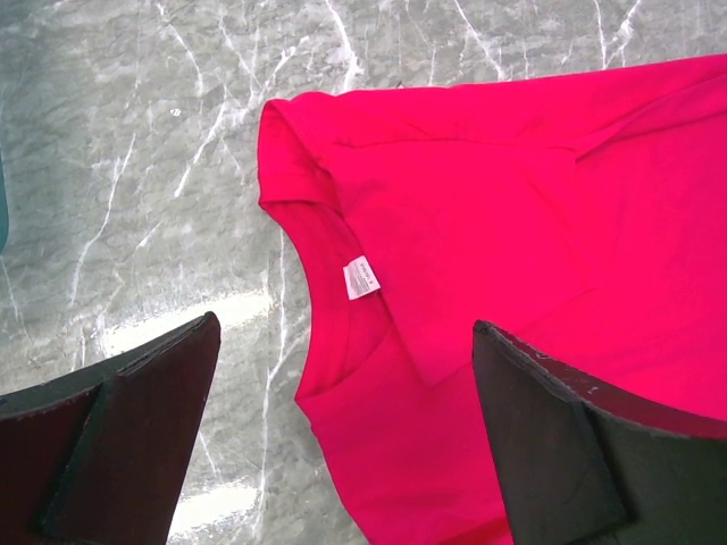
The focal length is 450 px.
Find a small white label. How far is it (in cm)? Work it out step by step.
Location: (361, 283)
Edge pixels: (350, 263), (366, 294)
Size in pixels = sqrt((366 - 350)^2 + (294 - 263)^2) = 35 px
Physical size ≈ 2.5 cm
Distance = focal length * physical size / size in pixels = 450 * 2.5 / 35 = 32.1 cm
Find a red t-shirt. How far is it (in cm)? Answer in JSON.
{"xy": [551, 209], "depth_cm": 36.0}
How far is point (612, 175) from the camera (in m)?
0.376
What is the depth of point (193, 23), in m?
0.348
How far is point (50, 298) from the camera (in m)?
0.301
